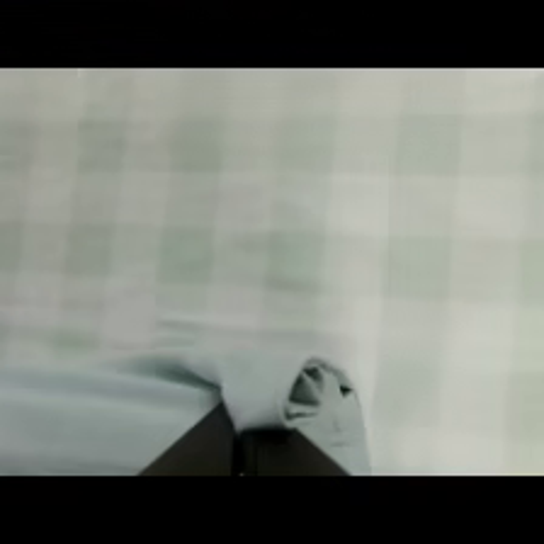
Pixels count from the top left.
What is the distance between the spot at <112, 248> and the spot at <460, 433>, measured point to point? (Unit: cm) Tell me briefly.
The estimated distance from the spot at <460, 433> to the spot at <112, 248> is 26.2 cm.
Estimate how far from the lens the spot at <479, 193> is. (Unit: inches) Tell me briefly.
The camera sees the spot at <479, 193> at a depth of 13.4 in.
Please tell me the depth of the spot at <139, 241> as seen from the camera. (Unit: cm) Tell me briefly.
Measured from the camera, the spot at <139, 241> is 40.0 cm away.
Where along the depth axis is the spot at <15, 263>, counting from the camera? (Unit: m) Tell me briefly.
Seen from the camera, the spot at <15, 263> lies at a depth of 0.428 m.
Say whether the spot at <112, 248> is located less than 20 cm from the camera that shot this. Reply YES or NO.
NO
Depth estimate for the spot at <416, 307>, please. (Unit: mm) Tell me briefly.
The camera is separated from the spot at <416, 307> by 345 mm.
